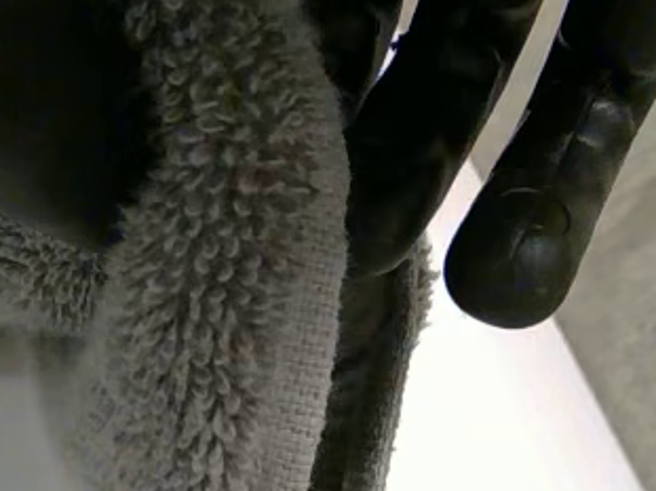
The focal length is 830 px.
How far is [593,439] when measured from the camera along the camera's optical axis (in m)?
0.621

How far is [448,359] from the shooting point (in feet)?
1.624

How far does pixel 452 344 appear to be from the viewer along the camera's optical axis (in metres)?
0.513

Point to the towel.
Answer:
(216,338)

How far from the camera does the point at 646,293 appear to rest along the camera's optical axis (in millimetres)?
669

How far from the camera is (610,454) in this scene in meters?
0.632

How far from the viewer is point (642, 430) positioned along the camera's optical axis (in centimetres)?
65.4

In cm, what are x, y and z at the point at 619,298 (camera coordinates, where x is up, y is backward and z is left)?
(-4.3, -68.0, -22.9)

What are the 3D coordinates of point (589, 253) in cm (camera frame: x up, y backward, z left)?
(-0.8, -69.8, -21.0)

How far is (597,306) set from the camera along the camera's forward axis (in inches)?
27.12

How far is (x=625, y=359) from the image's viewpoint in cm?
67.0
